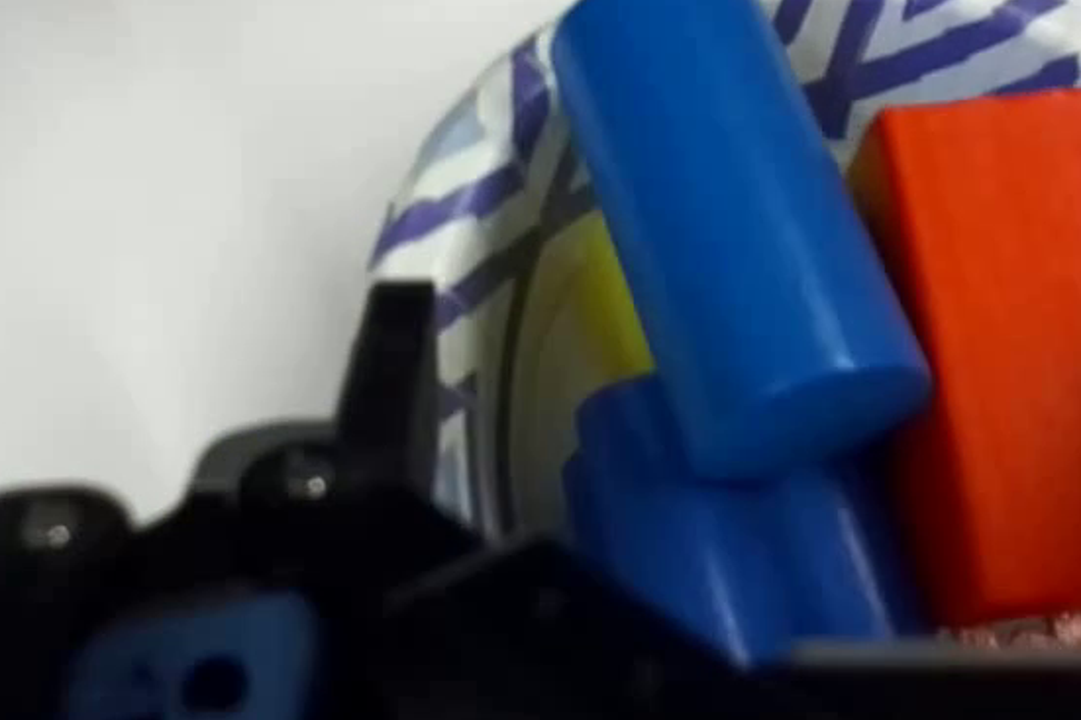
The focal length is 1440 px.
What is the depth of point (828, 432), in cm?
16.8
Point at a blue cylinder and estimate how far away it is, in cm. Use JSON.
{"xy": [779, 332], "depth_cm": 16.3}
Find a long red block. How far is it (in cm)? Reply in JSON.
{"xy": [1058, 489], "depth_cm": 16.1}
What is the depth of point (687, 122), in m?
0.179
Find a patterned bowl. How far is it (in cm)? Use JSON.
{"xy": [909, 28], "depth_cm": 22.4}
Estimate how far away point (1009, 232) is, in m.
0.175
